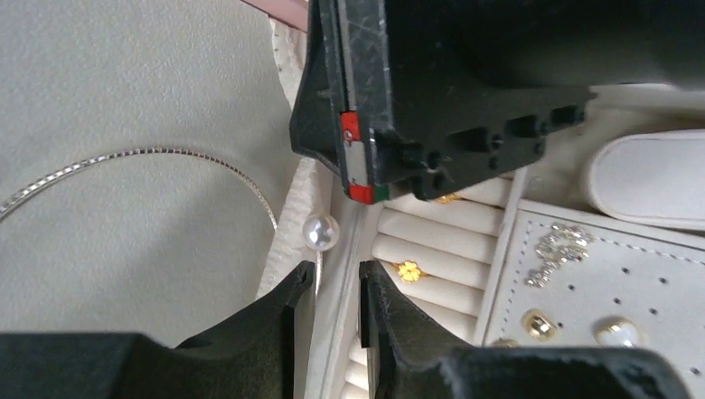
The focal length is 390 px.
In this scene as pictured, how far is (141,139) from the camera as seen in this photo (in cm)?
14.7

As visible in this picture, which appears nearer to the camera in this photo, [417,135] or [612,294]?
[417,135]

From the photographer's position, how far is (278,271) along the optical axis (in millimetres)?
187

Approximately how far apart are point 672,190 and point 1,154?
0.219 m

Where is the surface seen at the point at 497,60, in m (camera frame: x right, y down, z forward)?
(0.025, -0.024, 0.067)

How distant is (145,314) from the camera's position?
0.154 meters

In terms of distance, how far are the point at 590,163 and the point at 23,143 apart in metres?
0.193

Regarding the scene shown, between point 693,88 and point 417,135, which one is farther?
point 417,135

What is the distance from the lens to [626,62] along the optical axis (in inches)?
2.04

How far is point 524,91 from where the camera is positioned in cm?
8.9

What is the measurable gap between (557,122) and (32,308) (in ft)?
0.562

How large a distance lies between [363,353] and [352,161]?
0.487 feet

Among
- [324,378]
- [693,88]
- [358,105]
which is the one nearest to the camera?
[693,88]

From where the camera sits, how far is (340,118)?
0.270 ft

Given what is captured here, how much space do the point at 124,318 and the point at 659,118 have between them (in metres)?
0.217

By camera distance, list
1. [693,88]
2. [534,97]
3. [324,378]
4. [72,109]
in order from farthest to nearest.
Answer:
[324,378] → [72,109] → [534,97] → [693,88]

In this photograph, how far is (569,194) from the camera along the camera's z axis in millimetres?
158

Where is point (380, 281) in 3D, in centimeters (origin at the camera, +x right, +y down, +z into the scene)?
(0.9, 2.5, 11.8)

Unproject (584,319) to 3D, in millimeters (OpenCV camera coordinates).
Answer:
(95, 49, 155)

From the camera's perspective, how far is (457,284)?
17.7cm

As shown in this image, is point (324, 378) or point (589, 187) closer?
point (589, 187)

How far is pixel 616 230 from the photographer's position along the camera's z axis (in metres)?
0.151

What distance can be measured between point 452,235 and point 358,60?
0.126 m
